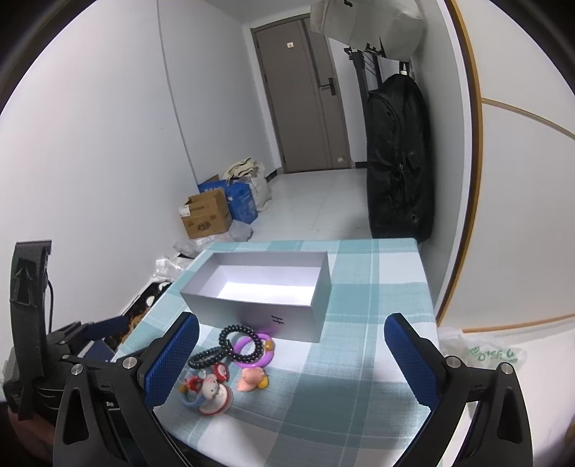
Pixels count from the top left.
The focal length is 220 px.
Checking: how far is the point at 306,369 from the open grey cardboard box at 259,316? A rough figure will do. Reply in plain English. Roughly 8 cm.
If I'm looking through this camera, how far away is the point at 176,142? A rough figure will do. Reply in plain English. 116 cm, roughly.
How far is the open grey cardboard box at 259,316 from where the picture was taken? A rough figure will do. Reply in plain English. Close to 24 cm.
